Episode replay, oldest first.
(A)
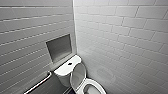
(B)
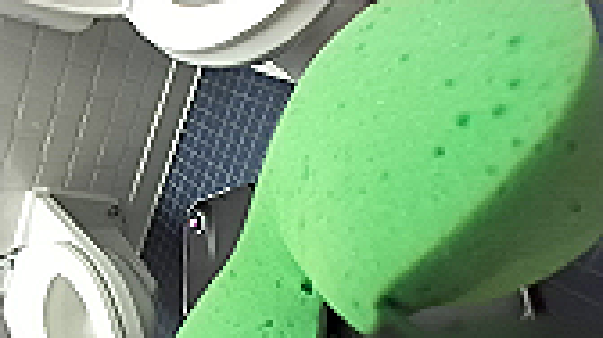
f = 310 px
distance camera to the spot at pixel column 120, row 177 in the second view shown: 114.5 cm
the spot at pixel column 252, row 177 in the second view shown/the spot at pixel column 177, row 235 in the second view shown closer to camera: The spot at pixel column 252, row 177 in the second view shown
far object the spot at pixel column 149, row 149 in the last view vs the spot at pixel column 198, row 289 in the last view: The spot at pixel column 149, row 149 in the last view
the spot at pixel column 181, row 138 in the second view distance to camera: 122.2 cm
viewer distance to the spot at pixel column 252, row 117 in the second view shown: 103.1 cm
